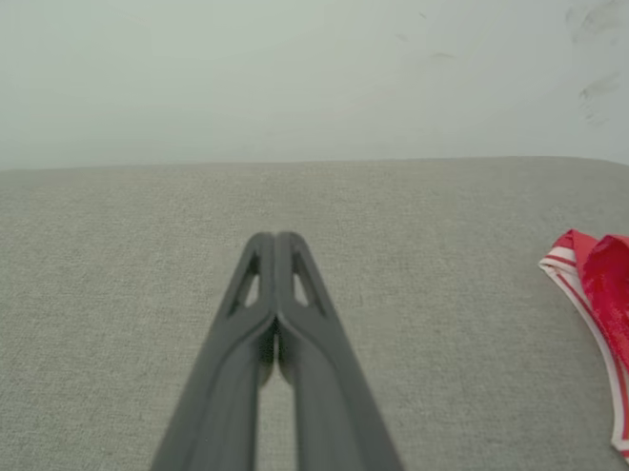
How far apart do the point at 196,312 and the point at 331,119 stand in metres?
0.42

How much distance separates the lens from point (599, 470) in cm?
23.4

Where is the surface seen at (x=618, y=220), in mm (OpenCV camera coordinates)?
(251, -13, 403)

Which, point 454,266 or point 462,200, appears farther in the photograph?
point 462,200

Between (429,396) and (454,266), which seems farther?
(454,266)

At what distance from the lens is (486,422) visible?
25.0 cm

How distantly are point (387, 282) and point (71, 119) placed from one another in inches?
22.18

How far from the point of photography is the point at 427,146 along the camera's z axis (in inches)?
26.54

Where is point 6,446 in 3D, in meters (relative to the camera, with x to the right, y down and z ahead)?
(-0.165, 0.114, 0.234)

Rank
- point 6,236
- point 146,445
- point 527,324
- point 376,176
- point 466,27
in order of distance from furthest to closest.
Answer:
point 466,27, point 376,176, point 6,236, point 527,324, point 146,445

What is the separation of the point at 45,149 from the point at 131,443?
605mm

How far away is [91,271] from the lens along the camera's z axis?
34.2cm

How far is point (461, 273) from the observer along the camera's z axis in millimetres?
340

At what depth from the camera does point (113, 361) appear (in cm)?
27.6

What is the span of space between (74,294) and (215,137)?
0.39m

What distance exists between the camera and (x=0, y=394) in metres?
0.26

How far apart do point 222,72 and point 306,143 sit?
154 millimetres

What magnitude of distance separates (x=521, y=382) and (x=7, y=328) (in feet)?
1.06

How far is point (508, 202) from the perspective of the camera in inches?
16.72

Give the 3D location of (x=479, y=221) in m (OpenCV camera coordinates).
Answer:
(0.135, -0.013, 0.397)

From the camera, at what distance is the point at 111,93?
632 millimetres

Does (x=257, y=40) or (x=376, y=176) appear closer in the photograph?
(x=376, y=176)

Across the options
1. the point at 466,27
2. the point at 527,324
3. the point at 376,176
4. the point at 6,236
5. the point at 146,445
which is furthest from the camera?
the point at 466,27
